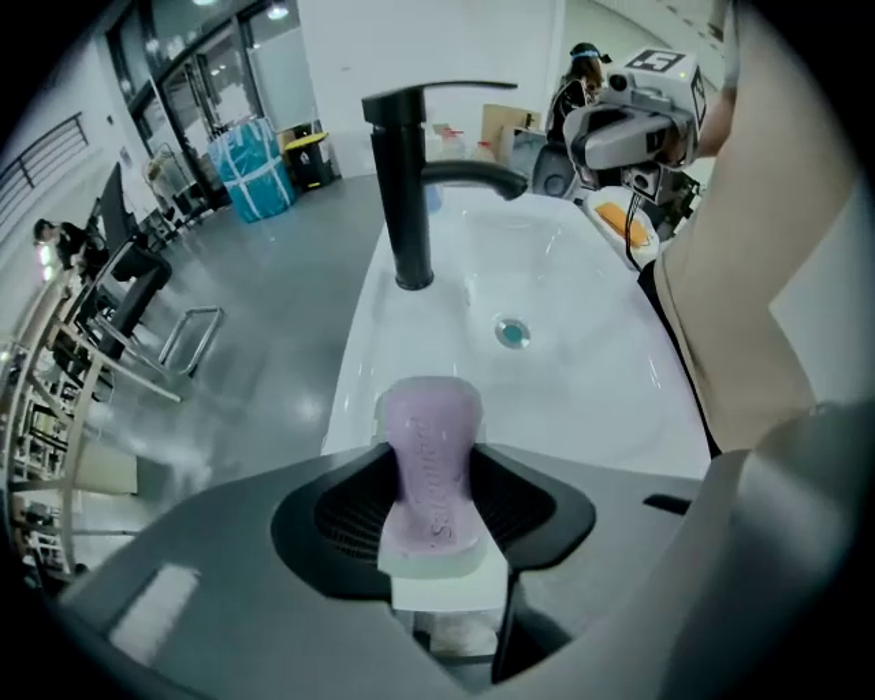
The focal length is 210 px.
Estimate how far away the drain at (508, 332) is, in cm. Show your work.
Real size ≈ 5.3 cm
Opposite edges: (496, 331), (530, 336)
Size in the image = sqrt((530 - 496)^2 + (336 - 331)^2) = 34 px
Distance = focal length * real size / size in the image = 210 * 5.3 / 34 = 32.7 cm
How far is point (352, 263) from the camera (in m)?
1.060
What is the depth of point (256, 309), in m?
0.892
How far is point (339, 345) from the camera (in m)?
0.792
